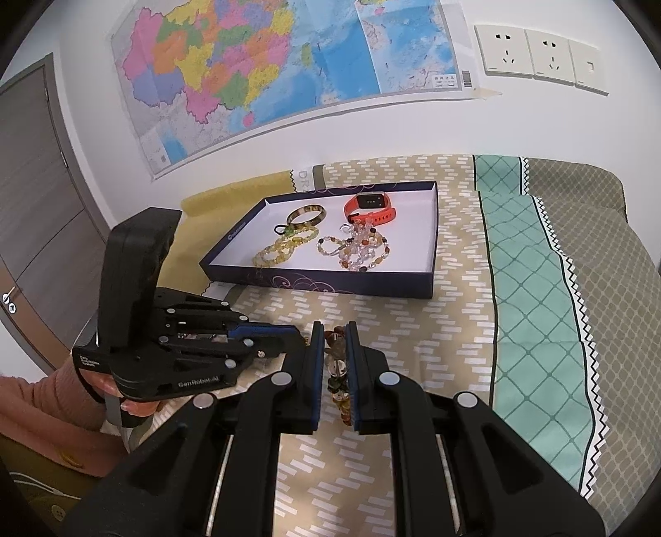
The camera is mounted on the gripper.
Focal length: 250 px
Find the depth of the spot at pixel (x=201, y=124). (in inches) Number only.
19.4
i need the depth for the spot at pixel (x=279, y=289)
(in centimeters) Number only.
28.4
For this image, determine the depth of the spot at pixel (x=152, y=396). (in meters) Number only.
0.103
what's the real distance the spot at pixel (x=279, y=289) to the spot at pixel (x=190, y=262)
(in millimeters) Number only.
230
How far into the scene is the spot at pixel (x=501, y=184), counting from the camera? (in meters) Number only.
0.336
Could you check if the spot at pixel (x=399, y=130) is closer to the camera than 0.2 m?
no
